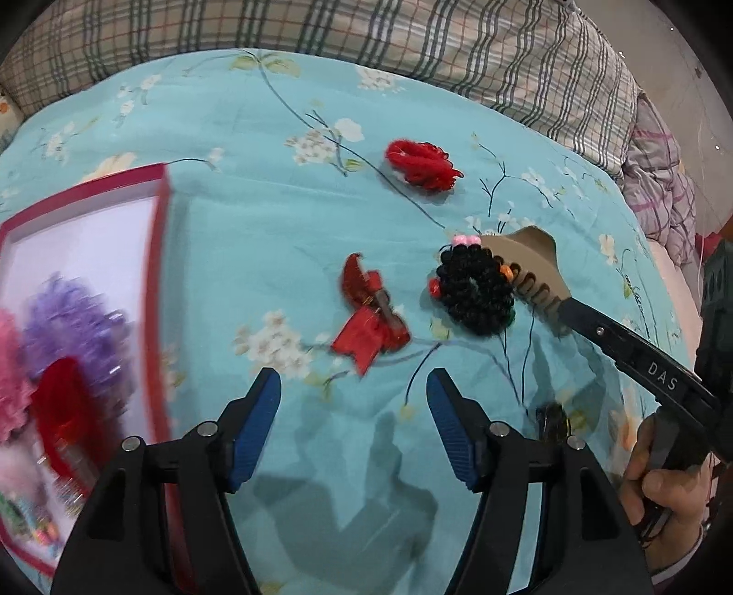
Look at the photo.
1. What's the distance to the point at x=353, y=291 from the camera position in centimeters?
Roughly 17.8 cm
2. how far past the point at x=372, y=457 is the point at x=425, y=359, depth-wise
Answer in centimeters.
Roughly 3.4 cm
3. Which is farther out, the point at x=391, y=381 or the point at x=266, y=64?
The point at x=266, y=64
4. What's nearer the camera in this picture, the point at x=442, y=492 or the point at x=288, y=87?
The point at x=442, y=492
5. I want to know how far the point at x=442, y=492 is from the point at x=372, y=457. Answer in centimeters.
Roughly 5.0 cm
6. How far apart, point to point, are the point at x=353, y=291 and the point at x=425, y=359 in centimeters?
Roughly 6.3 cm
